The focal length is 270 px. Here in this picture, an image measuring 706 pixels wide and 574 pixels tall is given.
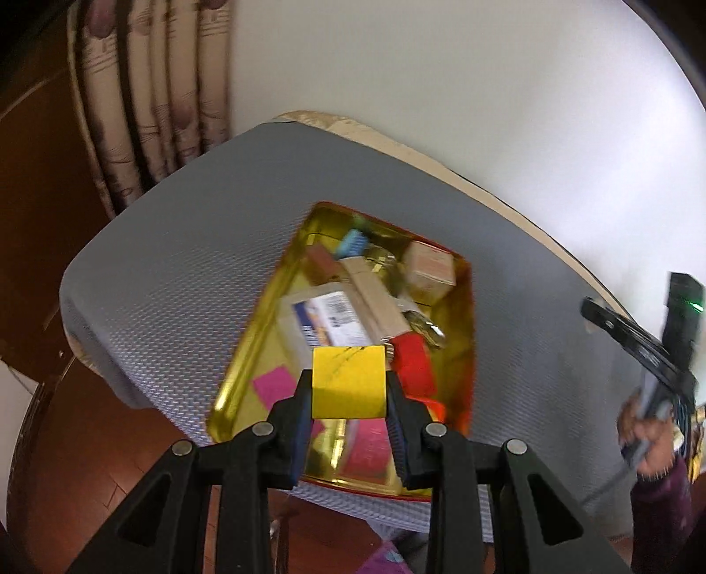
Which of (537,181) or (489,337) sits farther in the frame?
(537,181)

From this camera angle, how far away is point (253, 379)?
0.200 meters

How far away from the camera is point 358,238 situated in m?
0.273

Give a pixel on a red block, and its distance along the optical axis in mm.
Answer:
[413, 367], 226 mm

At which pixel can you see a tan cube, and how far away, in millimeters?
(430,267), 258 millimeters

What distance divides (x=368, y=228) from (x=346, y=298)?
0.278 ft

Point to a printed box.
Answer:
(329, 320)

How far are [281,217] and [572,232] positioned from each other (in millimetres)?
612

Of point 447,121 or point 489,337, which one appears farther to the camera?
point 447,121

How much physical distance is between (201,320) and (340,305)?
13.1 cm

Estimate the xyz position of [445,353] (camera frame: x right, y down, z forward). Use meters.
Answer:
(0.095, 0.051, 0.253)

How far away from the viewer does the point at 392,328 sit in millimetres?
218

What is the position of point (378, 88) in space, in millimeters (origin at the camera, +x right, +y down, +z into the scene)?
(58, -420, 416)

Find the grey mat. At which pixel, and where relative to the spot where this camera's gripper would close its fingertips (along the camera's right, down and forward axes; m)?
(168, 283), offset (-0.186, -0.053, 0.104)

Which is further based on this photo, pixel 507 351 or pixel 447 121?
pixel 447 121

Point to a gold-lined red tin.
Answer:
[247,349]

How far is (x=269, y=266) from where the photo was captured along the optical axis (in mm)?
274

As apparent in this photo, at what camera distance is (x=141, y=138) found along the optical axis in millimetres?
389

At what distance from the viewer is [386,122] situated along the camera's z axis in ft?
1.543

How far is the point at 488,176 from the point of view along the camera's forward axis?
470 millimetres

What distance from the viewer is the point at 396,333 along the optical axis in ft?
0.713

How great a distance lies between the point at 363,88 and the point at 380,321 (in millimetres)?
489

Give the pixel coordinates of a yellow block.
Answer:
(349, 381)
